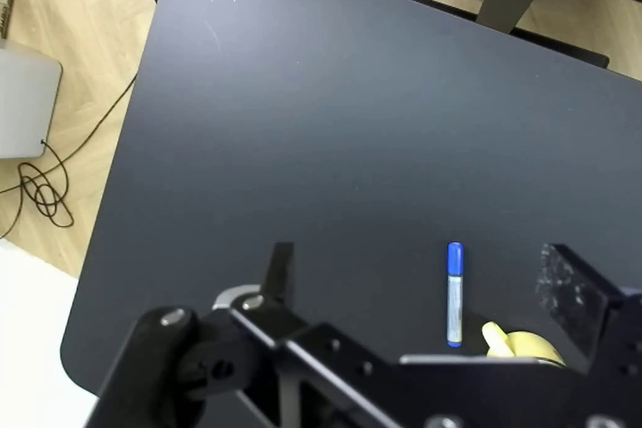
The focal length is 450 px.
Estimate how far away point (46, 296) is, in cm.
148.3
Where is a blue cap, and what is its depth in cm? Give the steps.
Pixel: (454, 247)
Opposite edges: (455, 242), (455, 275)
Span in pixels = 275 − 242 = 33 px
Actual span ≈ 4.0 cm
Depth = focal length × actual span ÷ span in pixels = 450 × 4.0 ÷ 33 = 54.5 cm
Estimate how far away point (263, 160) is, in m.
0.596
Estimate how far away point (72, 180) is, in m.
1.543
